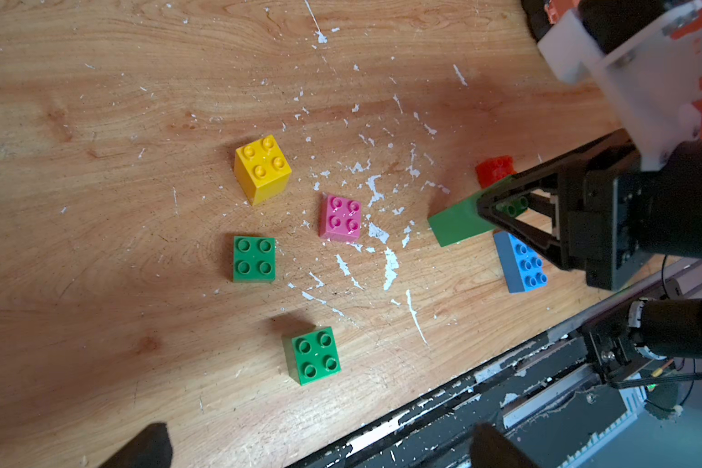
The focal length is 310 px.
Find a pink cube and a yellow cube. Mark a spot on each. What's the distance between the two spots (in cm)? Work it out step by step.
Pink cube: pixel (341, 218), depth: about 26.2 cm
Yellow cube: pixel (262, 168), depth: about 22.6 cm
Difference across the image: about 6.8 cm
Depth difference = 26.2 - 22.6 = 3.6 cm
Total distance = sqrt(difference across the image^2 + depth difference^2) = sqrt(6.8^2 + 3.6^2) = 7.7 cm
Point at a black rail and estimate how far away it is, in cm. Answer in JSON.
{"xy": [420, 440], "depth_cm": 27.2}
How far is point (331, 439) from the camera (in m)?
0.25
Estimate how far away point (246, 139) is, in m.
0.27
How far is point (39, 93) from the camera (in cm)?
22.6
